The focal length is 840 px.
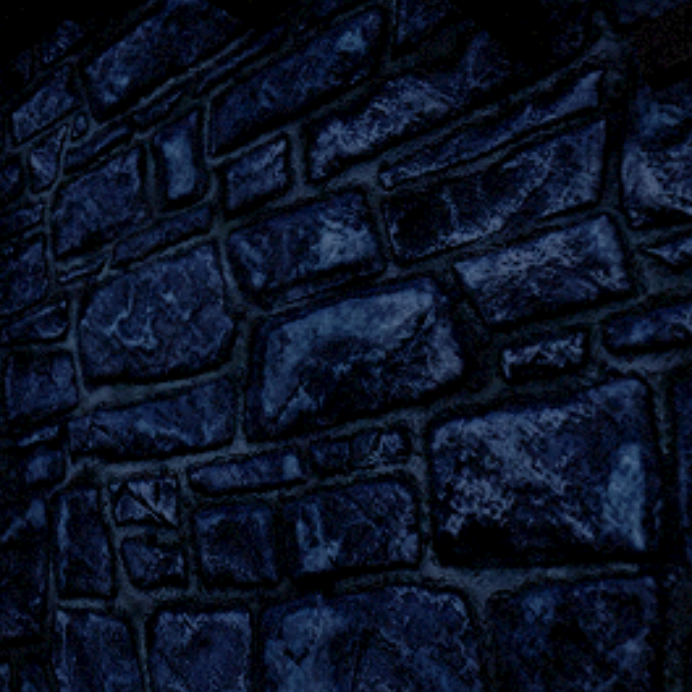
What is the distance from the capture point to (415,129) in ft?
11.4

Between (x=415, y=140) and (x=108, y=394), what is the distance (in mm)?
2213

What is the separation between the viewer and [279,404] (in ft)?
12.5

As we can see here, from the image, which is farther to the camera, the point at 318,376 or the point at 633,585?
the point at 318,376

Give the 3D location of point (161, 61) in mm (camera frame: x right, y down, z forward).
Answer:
(-977, -1494, 4530)

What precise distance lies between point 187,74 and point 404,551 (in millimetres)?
2672

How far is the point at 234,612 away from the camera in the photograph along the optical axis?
3.86 metres

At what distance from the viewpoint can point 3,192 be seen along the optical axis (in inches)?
212

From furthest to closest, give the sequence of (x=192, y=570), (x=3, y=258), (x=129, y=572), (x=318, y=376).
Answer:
(x=3, y=258) > (x=129, y=572) > (x=192, y=570) > (x=318, y=376)

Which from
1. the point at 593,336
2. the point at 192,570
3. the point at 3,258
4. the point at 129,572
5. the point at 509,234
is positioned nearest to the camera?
the point at 593,336

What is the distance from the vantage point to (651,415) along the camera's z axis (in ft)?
9.12

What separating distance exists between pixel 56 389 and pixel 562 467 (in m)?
3.11

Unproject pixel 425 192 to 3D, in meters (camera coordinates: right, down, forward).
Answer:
(0.32, -0.61, 3.42)

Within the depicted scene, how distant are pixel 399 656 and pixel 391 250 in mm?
1647

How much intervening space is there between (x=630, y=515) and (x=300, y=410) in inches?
59.7

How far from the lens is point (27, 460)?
16.4 feet

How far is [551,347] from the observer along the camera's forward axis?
3021 millimetres

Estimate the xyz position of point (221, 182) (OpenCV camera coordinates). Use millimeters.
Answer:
(-609, -793, 4163)

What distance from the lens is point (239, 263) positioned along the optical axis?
4037mm

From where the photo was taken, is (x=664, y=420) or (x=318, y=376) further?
(x=318, y=376)

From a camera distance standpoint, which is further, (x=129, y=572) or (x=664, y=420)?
(x=129, y=572)

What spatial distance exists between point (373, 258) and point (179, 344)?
4.07 feet

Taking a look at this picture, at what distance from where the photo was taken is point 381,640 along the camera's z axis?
11.0 ft
